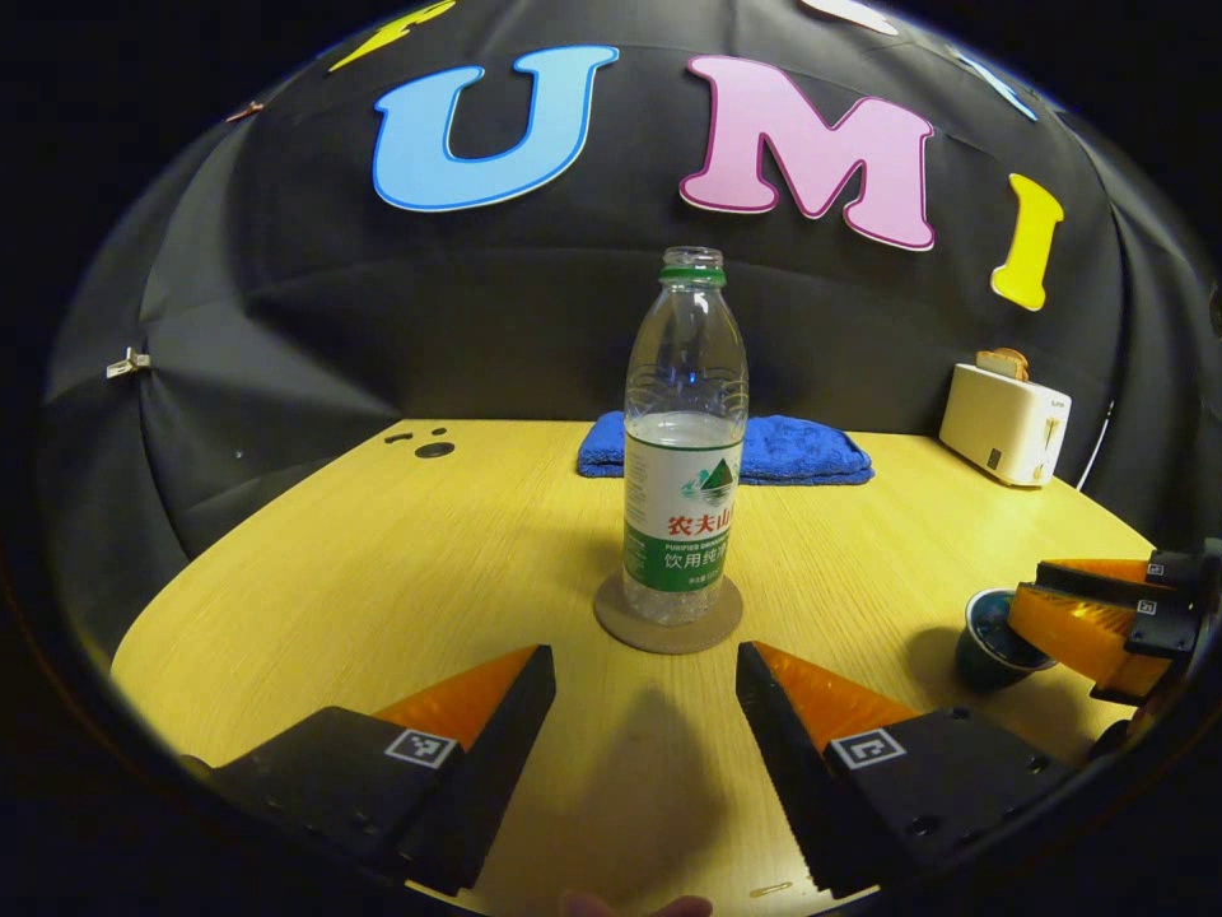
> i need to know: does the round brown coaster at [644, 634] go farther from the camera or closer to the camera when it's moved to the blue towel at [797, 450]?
farther
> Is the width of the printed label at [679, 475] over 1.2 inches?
yes
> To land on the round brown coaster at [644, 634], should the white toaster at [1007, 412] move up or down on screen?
down
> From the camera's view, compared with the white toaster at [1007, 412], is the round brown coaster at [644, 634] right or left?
left
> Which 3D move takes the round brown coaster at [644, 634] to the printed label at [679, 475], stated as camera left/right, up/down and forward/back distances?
right: 0.7 inches; up: 4.0 inches; back: 1.3 inches
